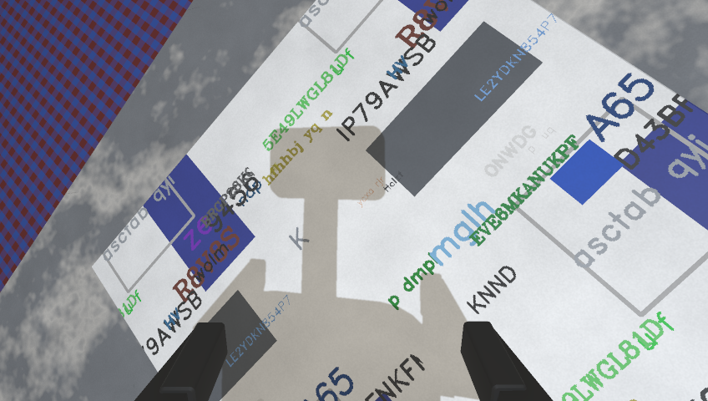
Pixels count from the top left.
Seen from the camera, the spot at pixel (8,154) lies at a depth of 128.0cm.
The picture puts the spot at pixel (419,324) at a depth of 16.7cm.
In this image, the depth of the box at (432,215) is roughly 17.1cm.
